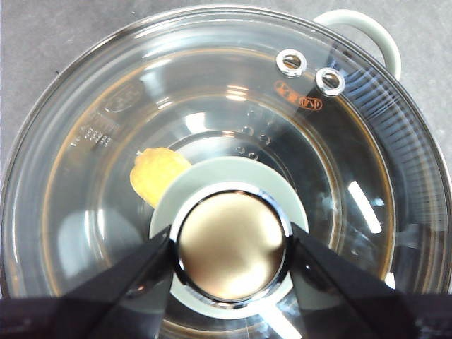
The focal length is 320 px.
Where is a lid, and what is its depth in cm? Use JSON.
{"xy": [186, 88], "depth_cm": 20.5}
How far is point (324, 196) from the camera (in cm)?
23.0
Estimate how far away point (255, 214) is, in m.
0.112
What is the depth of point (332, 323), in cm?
8.7
